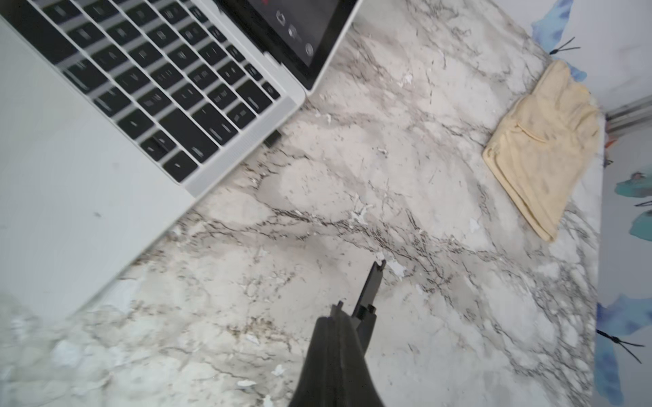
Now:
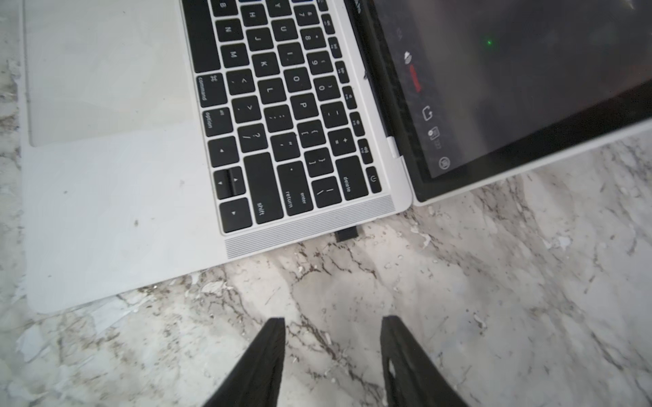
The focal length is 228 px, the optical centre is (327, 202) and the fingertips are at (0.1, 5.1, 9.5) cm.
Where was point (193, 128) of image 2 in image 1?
[92, 115]
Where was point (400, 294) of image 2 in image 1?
[329, 160]
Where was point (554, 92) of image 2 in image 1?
out of view
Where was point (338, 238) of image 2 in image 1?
[269, 146]
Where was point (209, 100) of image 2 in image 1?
[91, 86]
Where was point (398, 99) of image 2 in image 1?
[258, 21]
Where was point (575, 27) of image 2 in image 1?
out of view
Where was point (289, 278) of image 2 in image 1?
[250, 191]
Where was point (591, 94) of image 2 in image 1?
out of view
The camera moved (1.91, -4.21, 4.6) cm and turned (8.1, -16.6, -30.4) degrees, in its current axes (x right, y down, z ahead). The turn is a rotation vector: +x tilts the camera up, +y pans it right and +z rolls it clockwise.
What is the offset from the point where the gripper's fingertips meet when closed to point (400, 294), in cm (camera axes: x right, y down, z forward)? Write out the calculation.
Same point in image 1: (329, 160)
Lens distortion: small, but non-square pixels can throw off triangulation
Estimated depth ≈ 14.6 cm
Right of the camera ≈ 4.7 cm
Down from the camera ≈ 5.5 cm
From the fingertips = (right, down, depth) − fingertips = (4.7, 5.5, 14.6) − (0.1, 5.1, 9.5) = (4.6, 0.4, 5.1) cm
Between the fingers? no
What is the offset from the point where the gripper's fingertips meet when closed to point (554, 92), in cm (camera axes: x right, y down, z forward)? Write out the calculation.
Same point in image 1: out of view, so can't triangulate
Estimated depth ≈ 8.4 cm
Right of the camera ≈ 8.4 cm
Down from the camera ≈ -3.8 cm
From the fingertips = (right, down, depth) − fingertips = (8.4, -3.8, 8.4) − (0.1, 5.1, 9.5) = (8.3, -8.9, -1.1) cm
Between the fingers? no
